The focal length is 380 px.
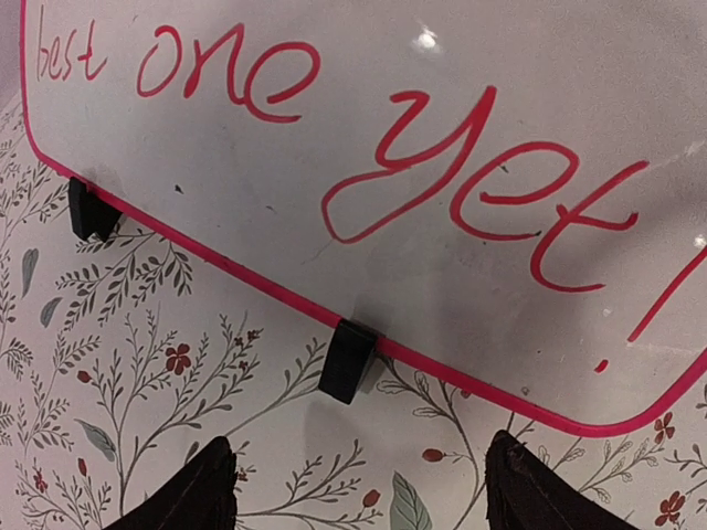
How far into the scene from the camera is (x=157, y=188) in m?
0.133

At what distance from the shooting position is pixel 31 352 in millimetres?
162

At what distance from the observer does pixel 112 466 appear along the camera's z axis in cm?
14.2

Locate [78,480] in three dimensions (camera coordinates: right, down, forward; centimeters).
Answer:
(-14.9, 11.8, 14.1)

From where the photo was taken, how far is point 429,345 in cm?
11.4

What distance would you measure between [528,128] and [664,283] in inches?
2.13

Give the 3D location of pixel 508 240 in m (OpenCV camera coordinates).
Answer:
(0.038, -0.006, 0.089)

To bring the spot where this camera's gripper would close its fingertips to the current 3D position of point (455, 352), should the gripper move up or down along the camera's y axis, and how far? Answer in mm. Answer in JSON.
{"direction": "up", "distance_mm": 25}

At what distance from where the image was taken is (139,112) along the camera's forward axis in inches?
4.70

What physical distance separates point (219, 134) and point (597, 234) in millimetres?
111

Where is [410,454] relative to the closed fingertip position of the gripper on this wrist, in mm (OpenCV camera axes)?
(20, 23, 42)

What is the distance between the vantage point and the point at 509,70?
0.070 meters

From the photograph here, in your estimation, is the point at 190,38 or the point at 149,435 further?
the point at 149,435

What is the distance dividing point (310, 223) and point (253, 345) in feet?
0.224

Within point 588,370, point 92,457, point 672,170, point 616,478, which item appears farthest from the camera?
point 92,457

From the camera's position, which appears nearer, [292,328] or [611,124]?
[611,124]

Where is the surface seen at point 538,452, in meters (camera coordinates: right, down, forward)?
(0.075, 0.078, 0.129)

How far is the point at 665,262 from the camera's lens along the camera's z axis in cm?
7.2

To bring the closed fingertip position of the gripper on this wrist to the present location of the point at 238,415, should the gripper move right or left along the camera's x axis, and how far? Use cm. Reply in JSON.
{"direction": "left", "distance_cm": 5.1}

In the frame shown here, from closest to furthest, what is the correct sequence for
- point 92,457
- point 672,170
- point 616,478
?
point 672,170 → point 616,478 → point 92,457

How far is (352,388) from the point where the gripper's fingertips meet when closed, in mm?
28

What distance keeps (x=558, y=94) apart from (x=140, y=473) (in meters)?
0.214

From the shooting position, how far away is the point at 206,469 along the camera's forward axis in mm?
74

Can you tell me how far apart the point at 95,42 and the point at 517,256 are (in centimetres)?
17.6

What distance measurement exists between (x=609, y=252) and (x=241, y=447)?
0.151 metres

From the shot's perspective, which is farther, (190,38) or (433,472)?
(433,472)

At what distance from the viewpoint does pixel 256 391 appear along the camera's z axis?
14.7cm
